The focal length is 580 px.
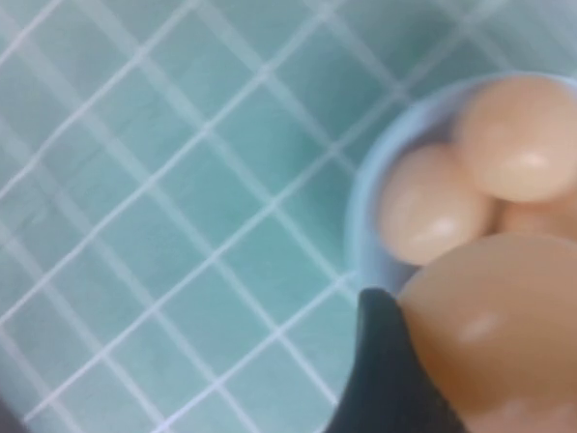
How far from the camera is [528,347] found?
0.100 m

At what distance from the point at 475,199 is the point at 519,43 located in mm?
80

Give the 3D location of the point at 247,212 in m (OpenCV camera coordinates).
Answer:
(-0.020, -0.002, 0.280)

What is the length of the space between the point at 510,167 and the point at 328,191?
9.5 centimetres

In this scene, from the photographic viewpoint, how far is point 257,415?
0.285 metres

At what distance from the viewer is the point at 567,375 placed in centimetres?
9.9

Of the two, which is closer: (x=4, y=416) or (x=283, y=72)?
(x=283, y=72)

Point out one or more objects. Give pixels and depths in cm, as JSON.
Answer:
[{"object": "egg", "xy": [519, 339], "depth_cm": 10.1}]

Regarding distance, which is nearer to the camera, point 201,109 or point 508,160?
point 508,160

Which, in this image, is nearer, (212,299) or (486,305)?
(486,305)

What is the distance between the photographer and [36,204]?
11.76 inches

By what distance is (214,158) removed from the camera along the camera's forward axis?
281 millimetres

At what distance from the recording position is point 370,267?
237 millimetres

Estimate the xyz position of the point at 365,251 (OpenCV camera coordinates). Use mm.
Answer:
(31, 14, 237)

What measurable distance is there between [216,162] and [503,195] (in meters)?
0.134

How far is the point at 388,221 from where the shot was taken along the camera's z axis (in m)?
0.236

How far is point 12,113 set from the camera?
298mm

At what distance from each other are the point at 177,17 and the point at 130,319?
0.150m
